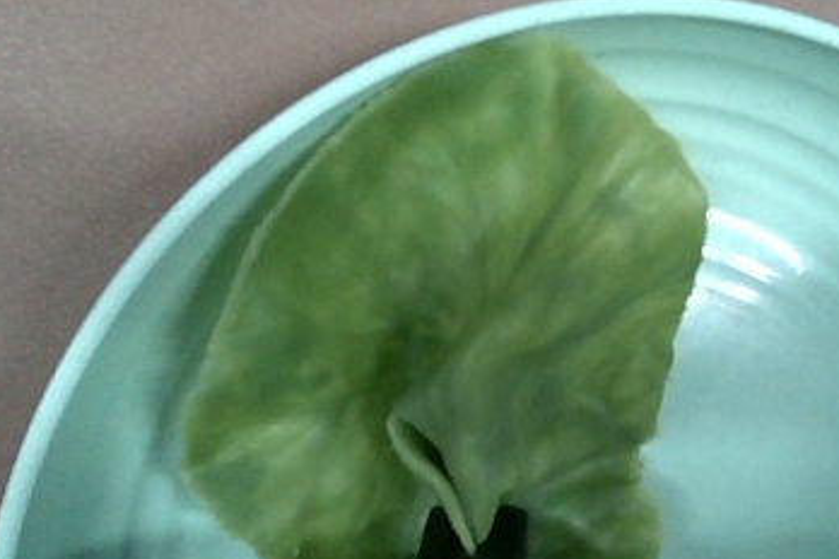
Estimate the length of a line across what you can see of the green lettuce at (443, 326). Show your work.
Physical size ≈ 7.5 cm
Edges: (421, 530), (475, 46)
Size in pixels = √((475 − 421)² + (530 − 46)²) = 487 px
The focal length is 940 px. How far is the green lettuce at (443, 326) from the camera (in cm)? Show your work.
Depth = focal length × physical size / size in pixels = 940 × 7.5 / 487 = 14.5 cm
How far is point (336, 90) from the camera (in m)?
0.14
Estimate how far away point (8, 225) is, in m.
0.14
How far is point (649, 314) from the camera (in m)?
0.15
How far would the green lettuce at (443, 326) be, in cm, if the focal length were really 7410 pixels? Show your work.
Depth = focal length × physical size / size in pixels = 7410 × 7.5 / 487 = 114.1 cm
